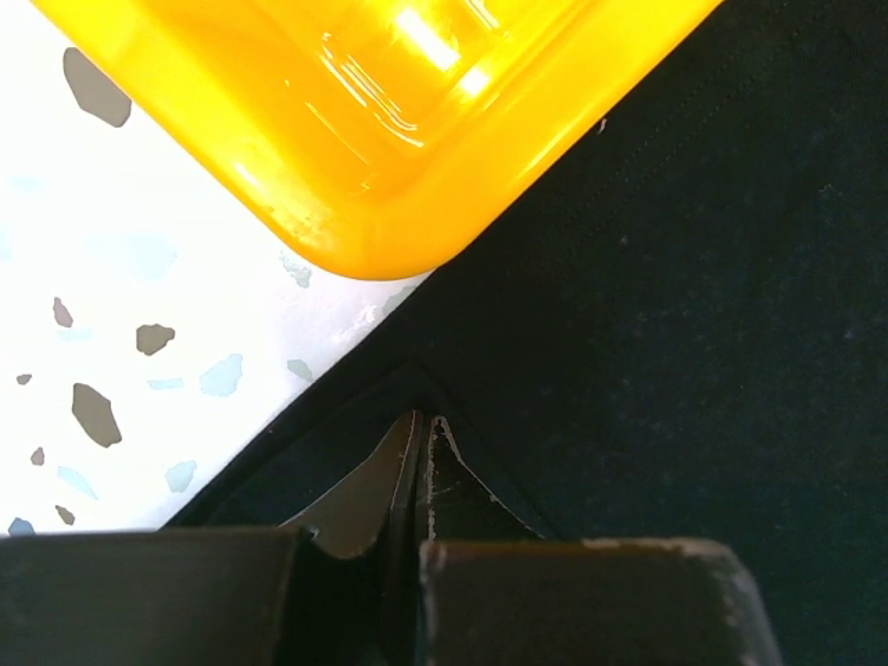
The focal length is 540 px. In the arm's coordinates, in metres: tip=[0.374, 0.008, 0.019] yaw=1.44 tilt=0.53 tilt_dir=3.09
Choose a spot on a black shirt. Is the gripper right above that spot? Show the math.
Black shirt: at (694, 278)
Where the gripper would land: (425, 414)
Gap right in the image: about 0.070 m
Gap up in the image: about 0.042 m
Image right, in the arm's axes = (cos(yaw), sin(yaw)) = (cos(1.44), sin(1.44)) = (0.130, 0.991)
Image up, in the arm's axes = (-sin(yaw), cos(yaw)) = (-0.991, 0.130)
Move = gap right * image right + gap up * image up = 0.070 * (0.130, 0.991) + 0.042 * (-0.991, 0.130) = (-0.033, 0.075) m
Goal = tip + move = (0.374, 0.008) + (-0.033, 0.075) = (0.341, 0.083) m
Distance to move = sqrt((-0.033)^2 + 0.075^2) = 0.082 m
Lined up (within 0.02 m)? 0.082 >= 0.02, so no
